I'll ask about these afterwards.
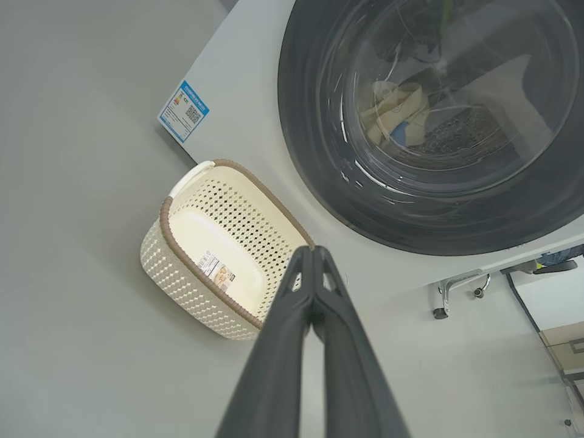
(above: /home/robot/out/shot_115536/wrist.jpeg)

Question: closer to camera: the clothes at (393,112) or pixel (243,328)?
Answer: pixel (243,328)

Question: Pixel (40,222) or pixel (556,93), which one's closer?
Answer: pixel (556,93)

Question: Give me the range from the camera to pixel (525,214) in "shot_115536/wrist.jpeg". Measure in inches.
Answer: 15.5 in

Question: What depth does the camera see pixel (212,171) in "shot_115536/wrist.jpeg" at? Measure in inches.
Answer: 19.6 in

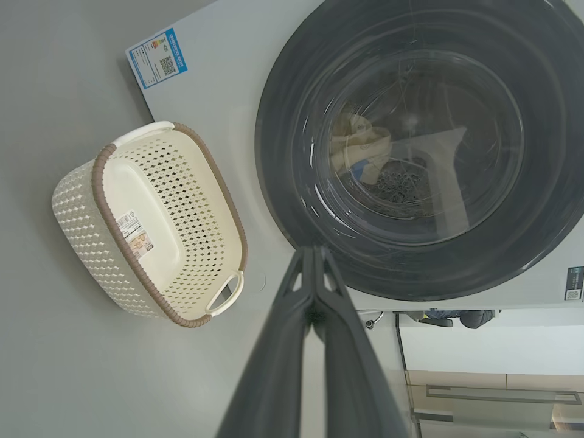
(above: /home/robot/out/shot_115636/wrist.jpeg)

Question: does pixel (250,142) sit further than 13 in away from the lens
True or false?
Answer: true

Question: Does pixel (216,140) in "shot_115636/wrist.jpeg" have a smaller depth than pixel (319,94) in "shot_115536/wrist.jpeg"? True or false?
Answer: false

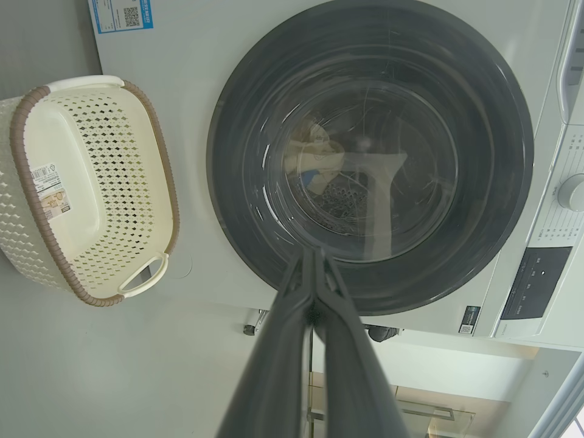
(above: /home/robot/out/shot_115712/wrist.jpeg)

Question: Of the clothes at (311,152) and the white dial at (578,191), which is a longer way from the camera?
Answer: the clothes

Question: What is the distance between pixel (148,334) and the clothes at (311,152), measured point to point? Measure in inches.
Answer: 22.3 in

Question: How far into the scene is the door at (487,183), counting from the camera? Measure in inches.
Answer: 15.5 in

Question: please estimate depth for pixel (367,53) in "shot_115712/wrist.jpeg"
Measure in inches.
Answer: 15.0 in

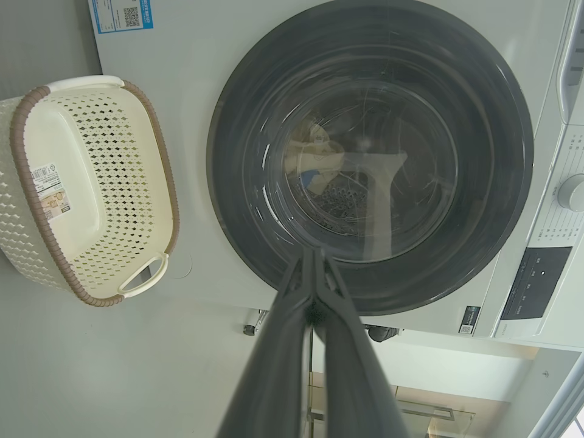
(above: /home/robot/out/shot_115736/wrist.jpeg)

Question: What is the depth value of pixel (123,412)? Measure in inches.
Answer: 25.3 in

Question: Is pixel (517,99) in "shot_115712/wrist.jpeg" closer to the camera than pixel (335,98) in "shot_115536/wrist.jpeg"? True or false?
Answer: true

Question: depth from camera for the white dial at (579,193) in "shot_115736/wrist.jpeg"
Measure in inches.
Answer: 14.8 in

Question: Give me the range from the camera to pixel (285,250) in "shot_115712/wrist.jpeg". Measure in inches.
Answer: 20.2 in

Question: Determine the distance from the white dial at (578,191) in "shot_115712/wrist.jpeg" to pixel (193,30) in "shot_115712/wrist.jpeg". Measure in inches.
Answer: 23.6 in

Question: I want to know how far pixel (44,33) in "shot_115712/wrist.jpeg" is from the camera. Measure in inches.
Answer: 16.5 in

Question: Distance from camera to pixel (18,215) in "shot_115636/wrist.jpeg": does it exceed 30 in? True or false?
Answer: false

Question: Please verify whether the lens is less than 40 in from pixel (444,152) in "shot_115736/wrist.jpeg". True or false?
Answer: true

